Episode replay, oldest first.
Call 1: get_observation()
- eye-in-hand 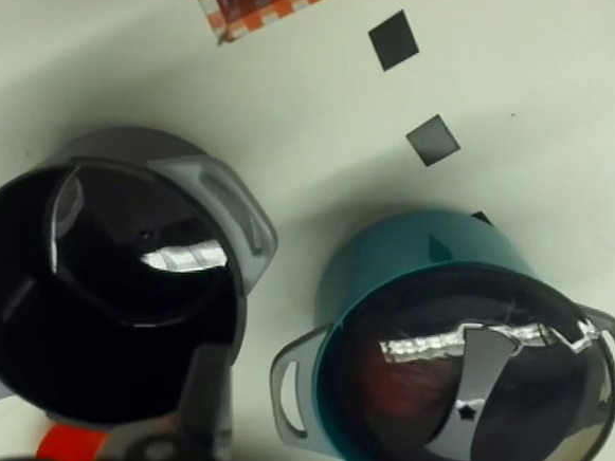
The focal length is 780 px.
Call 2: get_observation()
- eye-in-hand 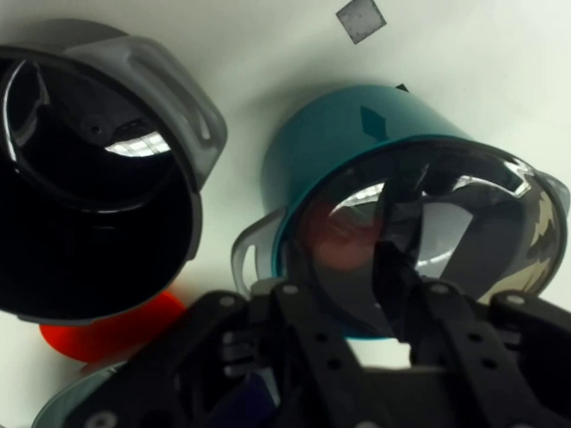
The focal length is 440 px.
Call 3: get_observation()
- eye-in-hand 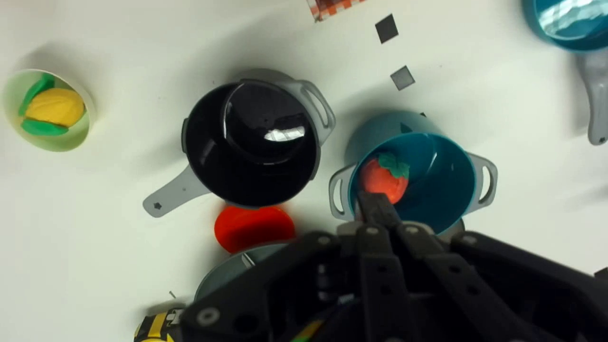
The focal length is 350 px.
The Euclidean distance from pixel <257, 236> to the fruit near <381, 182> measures 6.7 inches.
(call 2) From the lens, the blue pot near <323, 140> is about 7.6 inches away.
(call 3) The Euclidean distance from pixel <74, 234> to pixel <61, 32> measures 9.7 inches.
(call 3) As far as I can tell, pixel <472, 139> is 14.9 inches from the camera.
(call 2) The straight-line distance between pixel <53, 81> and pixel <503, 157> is 7.9 inches.
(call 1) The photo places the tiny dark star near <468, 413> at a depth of 12.2 inches.
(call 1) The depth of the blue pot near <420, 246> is 12.7 inches.
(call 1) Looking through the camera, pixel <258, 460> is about 16.8 inches away.
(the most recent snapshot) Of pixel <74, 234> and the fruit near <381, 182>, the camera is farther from pixel <74, 234>.
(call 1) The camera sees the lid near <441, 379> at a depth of 12.3 inches.
